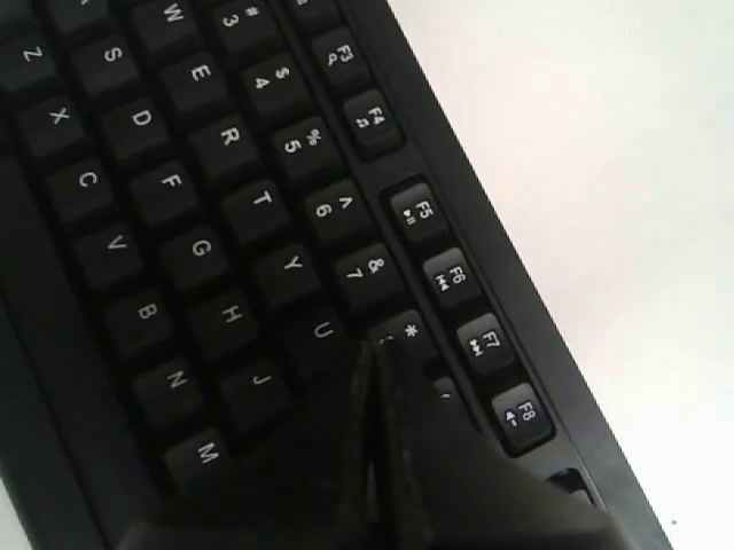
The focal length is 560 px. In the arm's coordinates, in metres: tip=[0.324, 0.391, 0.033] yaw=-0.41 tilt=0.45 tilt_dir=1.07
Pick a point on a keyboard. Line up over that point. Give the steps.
Keyboard: at (235, 199)
Where the gripper would land: (366, 394)
Error right in the image ≈ -0.034 m
Error up in the image ≈ 0.048 m
Image right, in the arm's axes = (cos(yaw), sin(yaw)) = (cos(-0.41), sin(-0.41)) = (0.917, -0.399)
Image up, in the arm's axes = (-sin(yaw), cos(yaw)) = (0.399, 0.917)
Move = error right × image right + error up × image up = -0.034 × (0.917, -0.399) + 0.048 × (0.399, 0.917) = (-0.012, 0.058) m
New position = tip + move = (0.324, 0.391) + (-0.012, 0.058) = (0.312, 0.449) m
Distance to move = √((-0.012)² + 0.058²) = 0.059 m
Lined up to begin with (within 0.02 m)? 0.059 ≥ 0.02, so no
